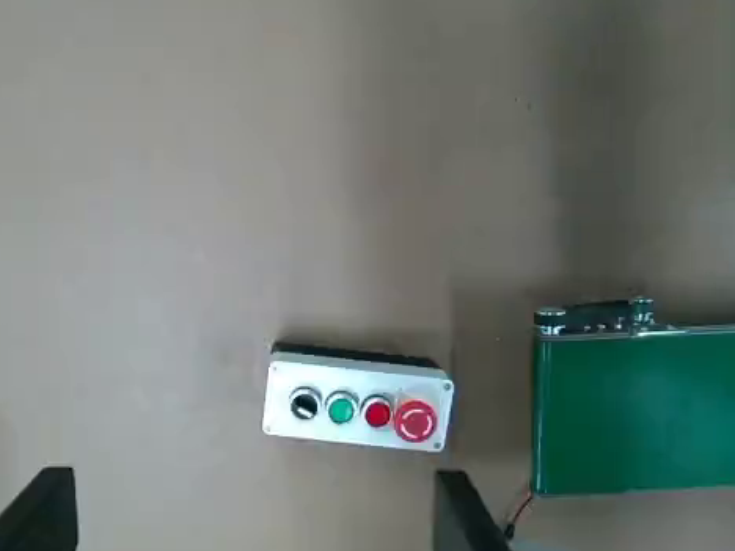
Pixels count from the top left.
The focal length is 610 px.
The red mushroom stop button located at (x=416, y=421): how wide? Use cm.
3.6cm
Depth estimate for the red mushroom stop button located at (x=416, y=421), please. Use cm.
54.1cm
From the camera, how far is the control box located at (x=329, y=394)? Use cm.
55.5cm
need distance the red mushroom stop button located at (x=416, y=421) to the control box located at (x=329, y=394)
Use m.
0.081m
